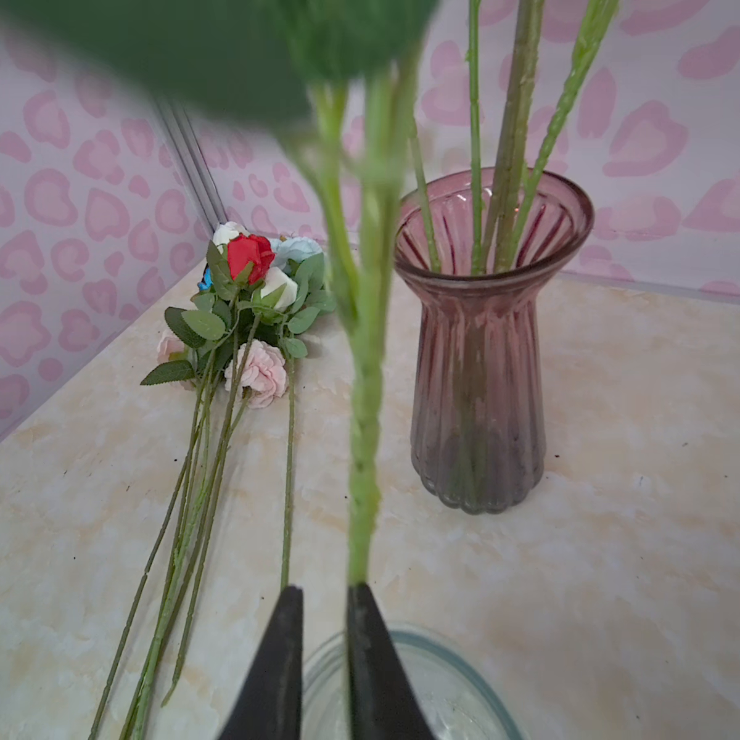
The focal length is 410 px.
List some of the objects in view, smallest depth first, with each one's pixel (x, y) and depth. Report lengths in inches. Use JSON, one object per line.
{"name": "purple glass vase", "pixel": [478, 444], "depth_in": 10.6}
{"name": "pink artificial rose", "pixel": [264, 372], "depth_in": 17.4}
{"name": "red artificial rose", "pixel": [243, 250], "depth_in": 18.2}
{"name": "white artificial rose", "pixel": [274, 278], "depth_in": 18.8}
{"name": "pink artificial rose", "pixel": [170, 347], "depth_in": 18.8}
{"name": "blue artificial rose", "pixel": [298, 249], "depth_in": 21.0}

